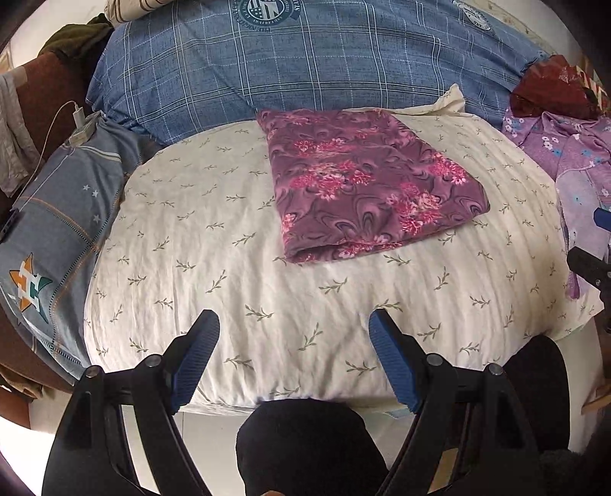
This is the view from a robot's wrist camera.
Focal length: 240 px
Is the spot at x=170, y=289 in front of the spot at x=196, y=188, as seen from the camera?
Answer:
Yes.
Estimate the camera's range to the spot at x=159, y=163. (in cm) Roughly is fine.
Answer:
38 centimeters.
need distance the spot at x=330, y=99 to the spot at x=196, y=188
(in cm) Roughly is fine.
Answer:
39 centimeters.
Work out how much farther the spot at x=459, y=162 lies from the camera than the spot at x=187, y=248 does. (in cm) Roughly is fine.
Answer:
6 centimeters.
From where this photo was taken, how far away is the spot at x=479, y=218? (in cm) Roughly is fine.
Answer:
23 centimeters.
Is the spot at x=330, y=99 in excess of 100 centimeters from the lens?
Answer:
No.
